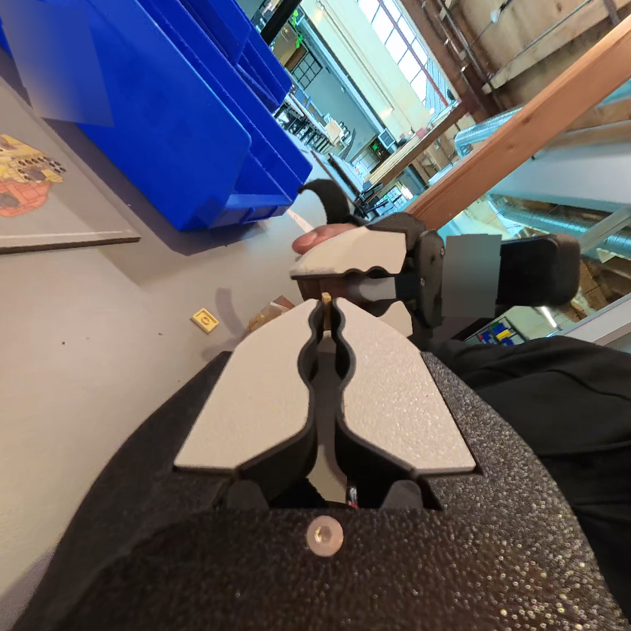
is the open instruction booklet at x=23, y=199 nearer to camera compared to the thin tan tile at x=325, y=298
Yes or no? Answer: No.
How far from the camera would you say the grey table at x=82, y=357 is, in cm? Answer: 14.9 centimetres.
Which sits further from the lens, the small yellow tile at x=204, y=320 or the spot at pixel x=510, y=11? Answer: The spot at pixel x=510, y=11.
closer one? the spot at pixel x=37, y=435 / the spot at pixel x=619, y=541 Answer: The spot at pixel x=37, y=435.
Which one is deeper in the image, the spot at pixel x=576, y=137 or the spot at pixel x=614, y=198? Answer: The spot at pixel x=576, y=137.
